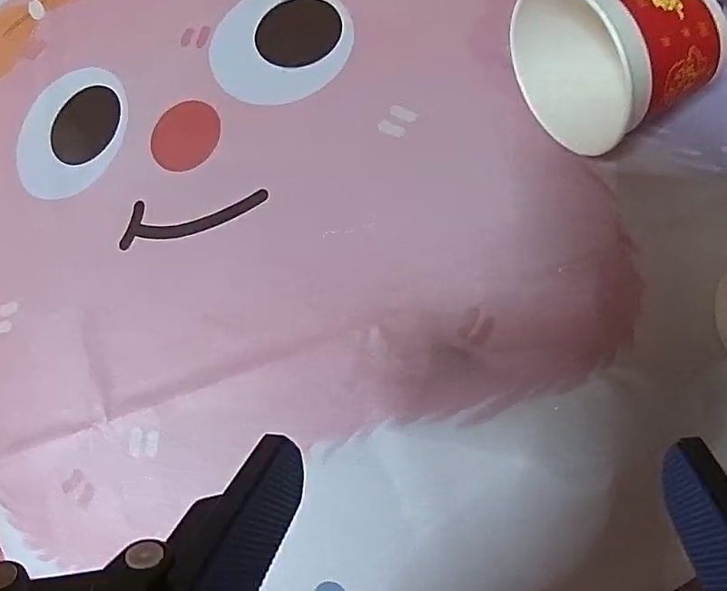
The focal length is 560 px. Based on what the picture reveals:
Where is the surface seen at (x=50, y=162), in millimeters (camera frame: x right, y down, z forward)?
(-170, -67, 258)

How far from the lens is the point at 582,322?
0.757ft

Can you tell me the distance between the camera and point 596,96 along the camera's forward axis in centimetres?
22.0

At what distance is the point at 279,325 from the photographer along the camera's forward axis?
236mm

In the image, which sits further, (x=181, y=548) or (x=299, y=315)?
(x=299, y=315)

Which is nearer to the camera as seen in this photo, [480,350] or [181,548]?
[181,548]

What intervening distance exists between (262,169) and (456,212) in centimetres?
9.1

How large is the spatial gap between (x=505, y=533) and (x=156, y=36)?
11.82 inches

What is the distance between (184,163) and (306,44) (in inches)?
3.30

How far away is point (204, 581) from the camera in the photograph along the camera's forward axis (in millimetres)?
74

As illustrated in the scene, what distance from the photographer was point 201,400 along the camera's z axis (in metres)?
0.23

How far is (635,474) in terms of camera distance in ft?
0.71

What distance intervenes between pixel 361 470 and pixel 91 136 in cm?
21.0

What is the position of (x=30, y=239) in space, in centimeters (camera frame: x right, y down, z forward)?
(-17.7, -2.7, 25.3)

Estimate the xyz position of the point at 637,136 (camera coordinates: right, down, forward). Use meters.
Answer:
(0.134, -0.081, 0.246)

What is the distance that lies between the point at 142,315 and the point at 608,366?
209mm

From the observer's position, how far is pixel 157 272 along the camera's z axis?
0.798ft

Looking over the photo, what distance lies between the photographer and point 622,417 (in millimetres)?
223

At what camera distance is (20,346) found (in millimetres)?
245
